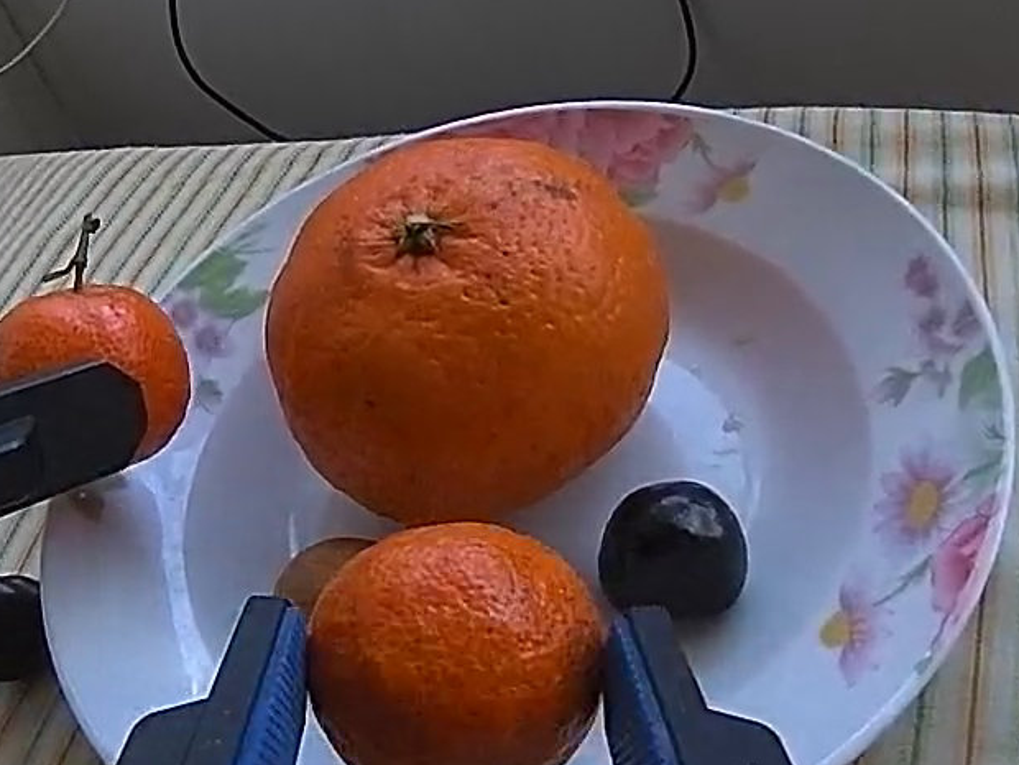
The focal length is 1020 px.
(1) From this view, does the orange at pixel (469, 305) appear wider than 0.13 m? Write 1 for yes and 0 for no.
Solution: 0
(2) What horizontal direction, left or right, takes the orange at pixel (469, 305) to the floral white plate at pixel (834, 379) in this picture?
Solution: right
